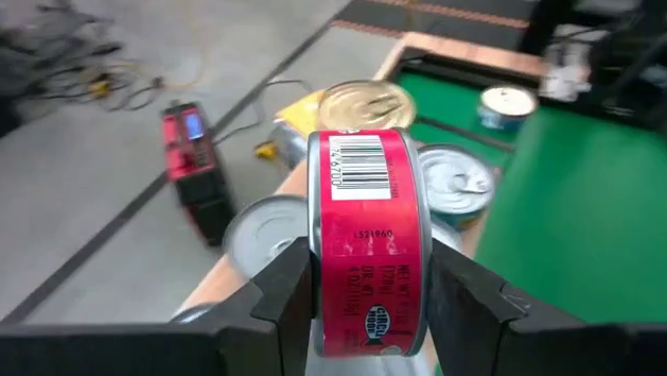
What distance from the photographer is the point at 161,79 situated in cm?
223.5

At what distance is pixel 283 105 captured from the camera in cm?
200.4

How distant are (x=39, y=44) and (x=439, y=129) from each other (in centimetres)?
300.6

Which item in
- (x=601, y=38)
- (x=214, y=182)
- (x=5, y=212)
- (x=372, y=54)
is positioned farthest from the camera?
(x=372, y=54)

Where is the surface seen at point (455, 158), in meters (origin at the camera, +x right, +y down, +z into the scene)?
(0.117, -0.028, 0.328)

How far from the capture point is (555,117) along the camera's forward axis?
0.625 m

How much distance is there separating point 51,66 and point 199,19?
1.083 metres

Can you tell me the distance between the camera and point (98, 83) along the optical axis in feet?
7.325

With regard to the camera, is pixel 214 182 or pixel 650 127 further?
pixel 214 182

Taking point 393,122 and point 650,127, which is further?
point 650,127

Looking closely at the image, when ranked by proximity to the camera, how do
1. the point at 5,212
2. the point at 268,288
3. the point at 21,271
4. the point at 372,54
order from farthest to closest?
1. the point at 372,54
2. the point at 5,212
3. the point at 21,271
4. the point at 268,288

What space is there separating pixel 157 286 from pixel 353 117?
4.392ft

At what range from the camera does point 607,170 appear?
54.1 cm

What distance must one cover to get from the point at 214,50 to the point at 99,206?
53.72 inches

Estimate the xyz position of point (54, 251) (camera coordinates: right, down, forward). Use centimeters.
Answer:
(-119.2, 27.0, 146.0)

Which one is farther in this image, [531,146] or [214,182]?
[214,182]

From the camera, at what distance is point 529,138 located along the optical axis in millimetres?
592

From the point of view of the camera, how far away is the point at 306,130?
149.2 centimetres

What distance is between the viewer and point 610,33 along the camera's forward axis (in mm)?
547

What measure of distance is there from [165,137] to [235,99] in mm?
845

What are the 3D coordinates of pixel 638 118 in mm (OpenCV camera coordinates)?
(537, -122, 593)

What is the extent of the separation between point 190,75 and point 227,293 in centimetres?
228.3

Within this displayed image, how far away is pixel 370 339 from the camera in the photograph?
3.75 inches
